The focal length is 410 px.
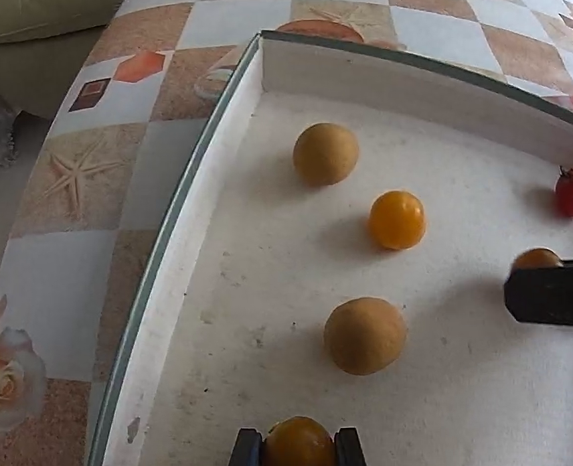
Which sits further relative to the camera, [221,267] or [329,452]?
[221,267]

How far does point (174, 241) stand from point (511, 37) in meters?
0.27

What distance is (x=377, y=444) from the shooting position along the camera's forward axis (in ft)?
0.39

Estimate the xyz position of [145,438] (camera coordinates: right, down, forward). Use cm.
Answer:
(-4.9, 6.7, 12.1)

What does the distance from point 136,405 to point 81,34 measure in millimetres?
761

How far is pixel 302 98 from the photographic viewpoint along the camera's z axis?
19.6 centimetres

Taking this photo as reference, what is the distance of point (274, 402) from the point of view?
0.13 metres

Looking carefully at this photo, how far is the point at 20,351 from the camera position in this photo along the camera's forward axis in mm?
139

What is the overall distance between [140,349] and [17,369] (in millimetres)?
72

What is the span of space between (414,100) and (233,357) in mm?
141

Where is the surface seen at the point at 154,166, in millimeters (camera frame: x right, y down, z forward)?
(-59, -32, 180)

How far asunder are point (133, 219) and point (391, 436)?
130 mm

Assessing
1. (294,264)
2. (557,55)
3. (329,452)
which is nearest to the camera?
(329,452)

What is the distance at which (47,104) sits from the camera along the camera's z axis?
30.81 inches

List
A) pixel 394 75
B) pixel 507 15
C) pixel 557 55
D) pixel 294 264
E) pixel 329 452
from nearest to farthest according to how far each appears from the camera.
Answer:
1. pixel 329 452
2. pixel 294 264
3. pixel 394 75
4. pixel 557 55
5. pixel 507 15

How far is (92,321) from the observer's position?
0.14 metres

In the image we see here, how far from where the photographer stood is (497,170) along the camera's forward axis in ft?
0.58

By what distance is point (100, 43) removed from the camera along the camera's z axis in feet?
0.79

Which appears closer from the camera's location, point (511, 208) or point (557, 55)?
point (511, 208)

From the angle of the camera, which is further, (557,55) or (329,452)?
(557,55)

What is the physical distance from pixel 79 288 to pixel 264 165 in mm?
92

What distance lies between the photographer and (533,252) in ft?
0.44

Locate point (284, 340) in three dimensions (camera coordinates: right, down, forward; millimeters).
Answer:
(-1, 36, 137)
